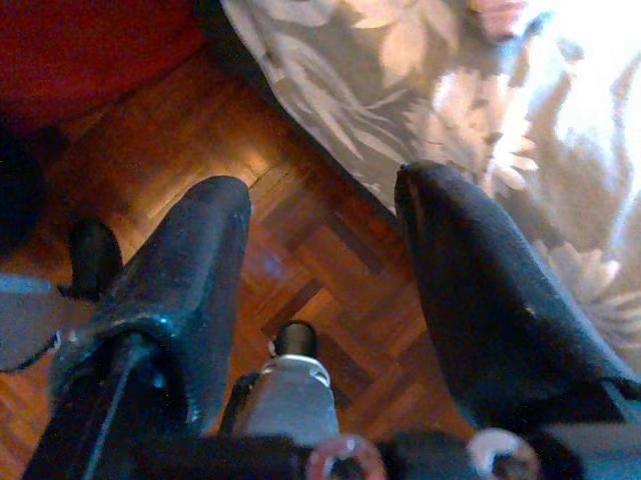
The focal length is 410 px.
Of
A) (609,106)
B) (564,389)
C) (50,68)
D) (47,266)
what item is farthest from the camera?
(47,266)

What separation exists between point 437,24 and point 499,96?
6.0 cm

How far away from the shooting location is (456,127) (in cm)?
27.5

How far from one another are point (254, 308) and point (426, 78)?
49.0 cm

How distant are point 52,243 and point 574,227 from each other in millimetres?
697

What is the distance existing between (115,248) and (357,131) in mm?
470

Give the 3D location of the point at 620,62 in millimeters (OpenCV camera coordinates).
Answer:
(187, -107, 244)

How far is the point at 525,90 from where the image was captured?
0.25 metres

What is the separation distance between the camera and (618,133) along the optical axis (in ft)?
0.81

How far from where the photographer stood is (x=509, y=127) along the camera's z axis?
0.26 metres

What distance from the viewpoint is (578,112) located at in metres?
0.25

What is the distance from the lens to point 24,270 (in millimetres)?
629

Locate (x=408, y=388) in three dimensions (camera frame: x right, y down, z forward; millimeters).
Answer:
(155, 259, 677)

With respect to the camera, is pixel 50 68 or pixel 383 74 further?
pixel 50 68

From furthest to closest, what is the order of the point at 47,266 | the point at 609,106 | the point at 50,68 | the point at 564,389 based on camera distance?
the point at 47,266
the point at 50,68
the point at 609,106
the point at 564,389

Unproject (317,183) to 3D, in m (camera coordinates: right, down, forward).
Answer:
(0.002, -0.087, 0.663)

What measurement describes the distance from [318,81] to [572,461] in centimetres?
33.6

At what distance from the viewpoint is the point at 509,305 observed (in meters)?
0.06

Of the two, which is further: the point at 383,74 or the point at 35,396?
the point at 35,396

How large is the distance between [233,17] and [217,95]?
0.900 ft

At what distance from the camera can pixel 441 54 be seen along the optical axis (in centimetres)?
25.4

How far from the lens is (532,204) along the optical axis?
0.28 m

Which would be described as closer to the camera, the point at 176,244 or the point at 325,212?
the point at 176,244
